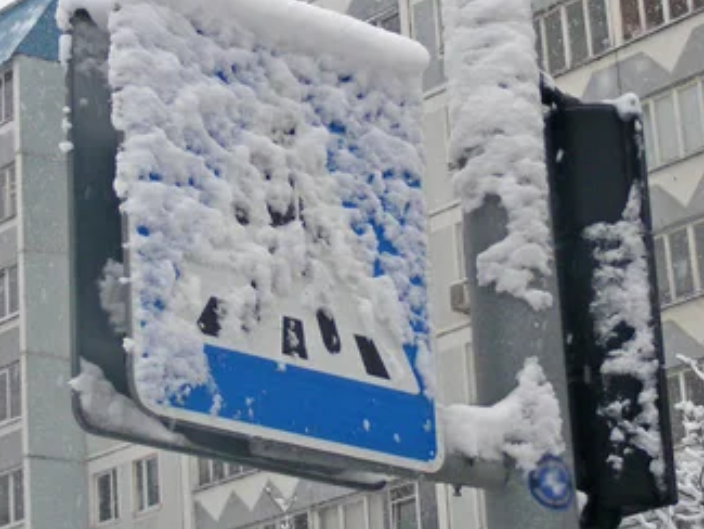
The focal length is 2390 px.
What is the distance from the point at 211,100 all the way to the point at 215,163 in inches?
4.6

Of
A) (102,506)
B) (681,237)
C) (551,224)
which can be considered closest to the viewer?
(551,224)

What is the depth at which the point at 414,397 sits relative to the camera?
14.4ft

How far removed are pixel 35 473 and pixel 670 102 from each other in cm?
1732

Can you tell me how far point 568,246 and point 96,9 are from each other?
4.16 feet

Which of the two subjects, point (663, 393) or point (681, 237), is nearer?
point (663, 393)

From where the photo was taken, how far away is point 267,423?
4.09 meters

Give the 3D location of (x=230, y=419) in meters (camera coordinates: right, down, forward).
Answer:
(-0.20, 0.26, 4.02)

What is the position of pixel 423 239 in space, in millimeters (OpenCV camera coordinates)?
(136, -47, 4548)

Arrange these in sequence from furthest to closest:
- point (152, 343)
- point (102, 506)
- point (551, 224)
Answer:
point (102, 506)
point (551, 224)
point (152, 343)

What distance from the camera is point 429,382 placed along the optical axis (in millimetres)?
4418

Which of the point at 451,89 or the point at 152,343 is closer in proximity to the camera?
the point at 152,343

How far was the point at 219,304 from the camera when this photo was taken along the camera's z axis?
4.07m

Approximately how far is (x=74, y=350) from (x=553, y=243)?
1.11 metres

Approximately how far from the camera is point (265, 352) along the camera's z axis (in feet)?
13.5

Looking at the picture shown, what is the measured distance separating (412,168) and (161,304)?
0.79 meters

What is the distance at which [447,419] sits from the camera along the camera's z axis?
174 inches

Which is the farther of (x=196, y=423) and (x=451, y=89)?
(x=451, y=89)

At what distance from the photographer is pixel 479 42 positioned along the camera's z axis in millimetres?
4622

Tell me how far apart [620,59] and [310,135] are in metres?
36.4

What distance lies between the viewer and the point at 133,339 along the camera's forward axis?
390 cm

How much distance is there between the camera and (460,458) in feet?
14.5

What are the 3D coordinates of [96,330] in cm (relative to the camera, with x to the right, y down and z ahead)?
(-43, 11, 400)
